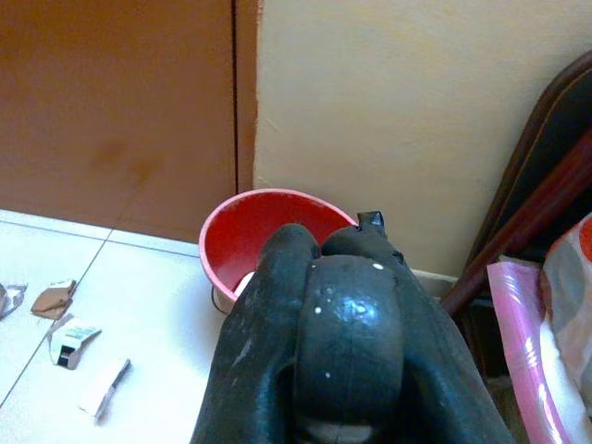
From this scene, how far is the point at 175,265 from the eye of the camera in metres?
0.92

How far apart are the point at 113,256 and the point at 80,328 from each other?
20.1 centimetres

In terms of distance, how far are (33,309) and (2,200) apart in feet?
1.12

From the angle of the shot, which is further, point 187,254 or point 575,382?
point 187,254

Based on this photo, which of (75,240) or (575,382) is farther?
(75,240)

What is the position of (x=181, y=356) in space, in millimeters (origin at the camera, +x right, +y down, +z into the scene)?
(-240, 291, 781)

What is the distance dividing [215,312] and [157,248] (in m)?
0.24

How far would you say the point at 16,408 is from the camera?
69.1cm

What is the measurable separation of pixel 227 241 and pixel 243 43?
36.9 centimetres

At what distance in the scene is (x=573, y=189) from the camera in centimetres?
50.1

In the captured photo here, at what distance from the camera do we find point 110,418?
69.3 centimetres

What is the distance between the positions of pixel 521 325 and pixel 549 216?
16.0cm

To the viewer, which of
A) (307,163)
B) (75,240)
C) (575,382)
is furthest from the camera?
(75,240)

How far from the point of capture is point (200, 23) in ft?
1.82

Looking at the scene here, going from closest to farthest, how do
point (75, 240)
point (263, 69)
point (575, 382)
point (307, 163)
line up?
point (575, 382) < point (263, 69) < point (307, 163) < point (75, 240)

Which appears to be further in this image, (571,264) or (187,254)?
(187,254)

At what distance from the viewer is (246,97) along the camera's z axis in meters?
0.63

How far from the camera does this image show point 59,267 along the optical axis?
0.89 metres

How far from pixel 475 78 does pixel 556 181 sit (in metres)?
0.18

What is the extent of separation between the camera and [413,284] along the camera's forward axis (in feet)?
0.23

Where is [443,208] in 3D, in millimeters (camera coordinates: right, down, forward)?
(285, -16, 731)

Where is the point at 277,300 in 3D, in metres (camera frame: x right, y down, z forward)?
(-0.003, 0.014, 0.062)

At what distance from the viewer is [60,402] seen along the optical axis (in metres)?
0.70
